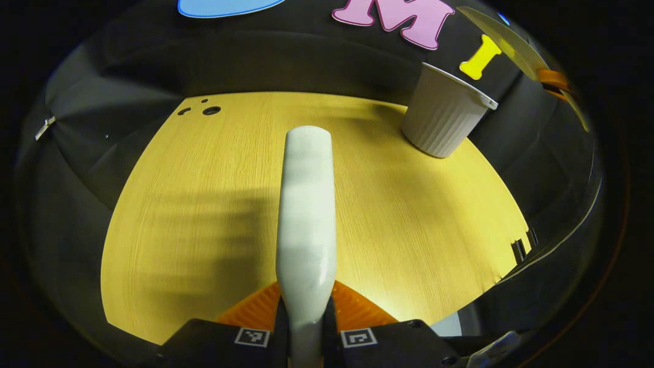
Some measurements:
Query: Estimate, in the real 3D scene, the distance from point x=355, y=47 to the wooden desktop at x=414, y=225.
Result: ~516mm.
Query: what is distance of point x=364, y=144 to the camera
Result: ~393mm.
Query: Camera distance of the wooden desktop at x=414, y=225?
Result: ~280mm.
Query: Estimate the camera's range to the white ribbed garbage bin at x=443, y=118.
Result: ~344mm.
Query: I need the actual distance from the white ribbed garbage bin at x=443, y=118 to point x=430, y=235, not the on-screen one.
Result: ~273mm.
